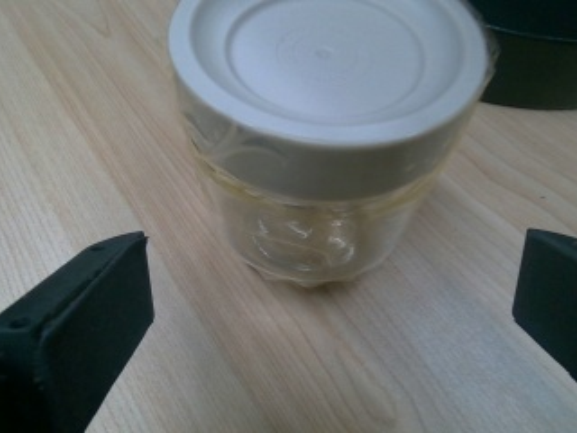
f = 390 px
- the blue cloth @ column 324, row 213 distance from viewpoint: No blue cloth in this image.
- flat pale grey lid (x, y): column 329, row 67
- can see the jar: Y.
